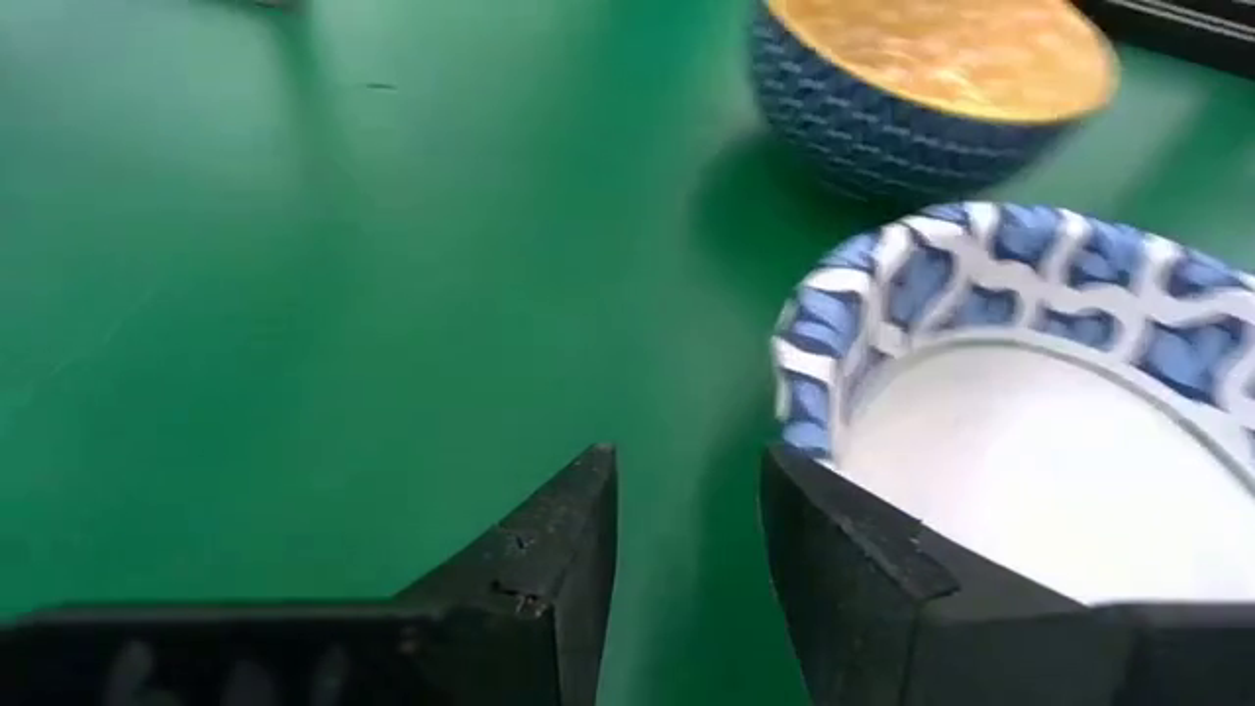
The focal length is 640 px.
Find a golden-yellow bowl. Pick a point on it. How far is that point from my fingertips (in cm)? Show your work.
Where the fingertips would meet: at (692, 471), depth ~ 11.0 cm
Golden-yellow bowl: at (938, 138), depth ~ 18.4 cm
Ahead = object depth - fingertip depth = 18.4 - 11.0 = 7.4 cm
Right of the fingertips ~ 7.9 cm
Down from the fingertips ~ -8.4 cm
Straight-line distance = sqrt(ahead**2 + right**2 + down**2) = sqrt(7.4**2 + 7.9**2 + (-8.4)**2) = 13.7 cm
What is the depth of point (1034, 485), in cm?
15.8
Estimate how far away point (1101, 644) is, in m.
0.04
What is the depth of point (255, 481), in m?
0.15
